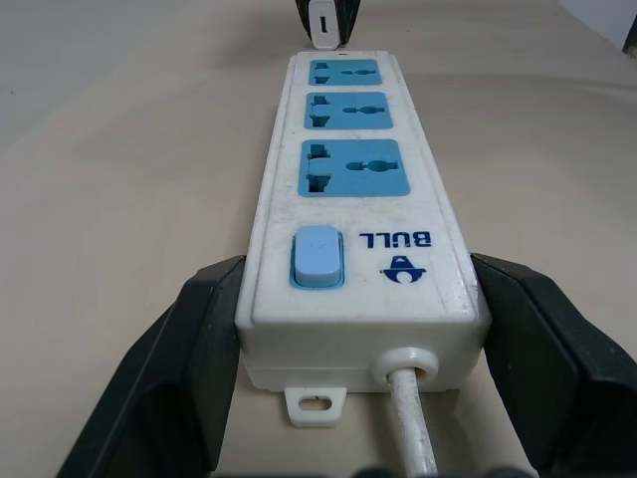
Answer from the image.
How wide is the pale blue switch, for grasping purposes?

0.012 m

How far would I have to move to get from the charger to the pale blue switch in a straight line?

0.171 m

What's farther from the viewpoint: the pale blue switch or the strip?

the strip

